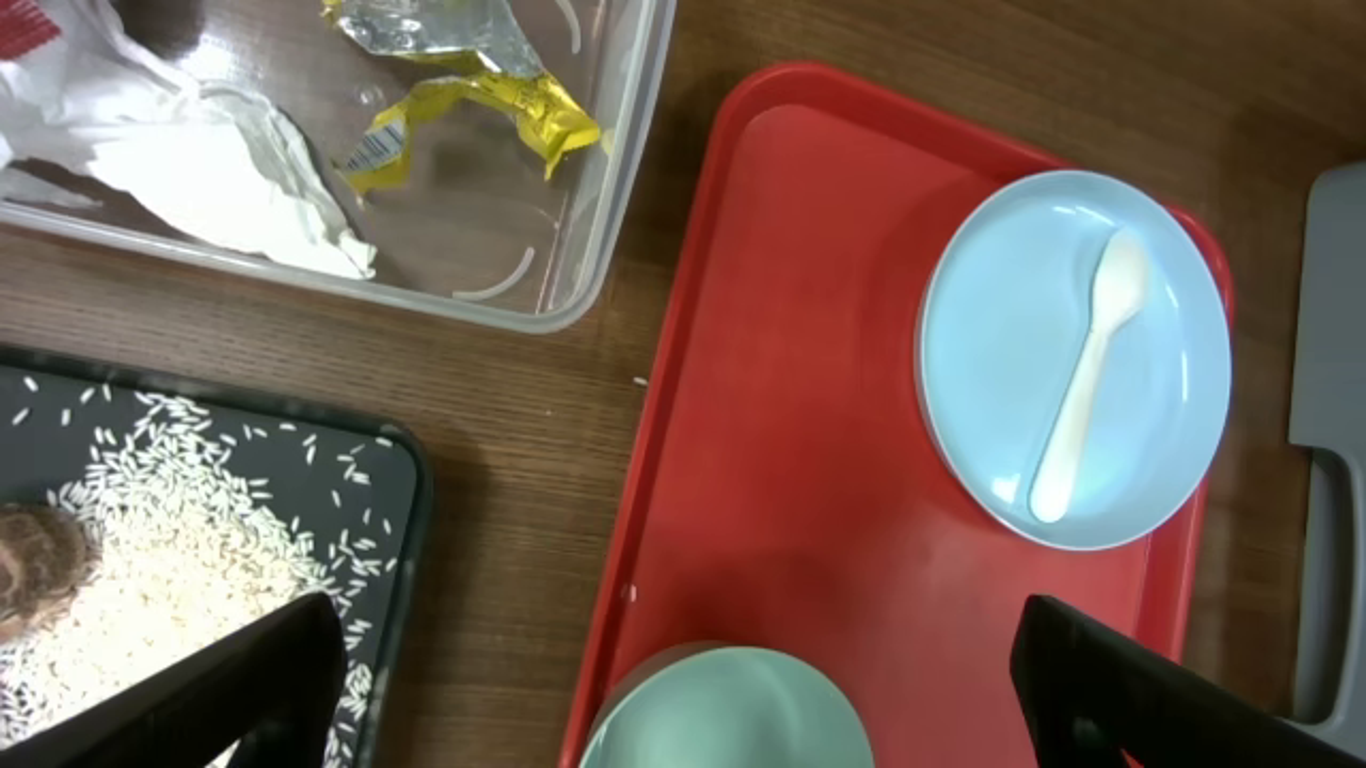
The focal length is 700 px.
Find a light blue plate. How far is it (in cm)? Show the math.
Position in the image: (1074, 353)
Endpoints: (1074, 171), (1074, 549)
Size in the image = 549 - 171 = 378 px
True size: about 18.6 cm
Distance = focal length * true size / size in the image = 700 * 18.6 / 378 = 34.4 cm
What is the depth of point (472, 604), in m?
0.28
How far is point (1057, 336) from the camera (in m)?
0.35
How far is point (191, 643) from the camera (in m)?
0.25
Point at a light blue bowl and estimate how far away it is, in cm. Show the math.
Position in the image: (726, 715)
Endpoints: (605, 707), (852, 707)
Size in the image = 852 - 605 = 247 px
True size: about 9.5 cm
Distance = focal length * true size / size in the image = 700 * 9.5 / 247 = 26.9 cm
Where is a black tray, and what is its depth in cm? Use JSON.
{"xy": [393, 481], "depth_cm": 27.2}
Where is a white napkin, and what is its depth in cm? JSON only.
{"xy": [235, 182], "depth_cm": 23.6}
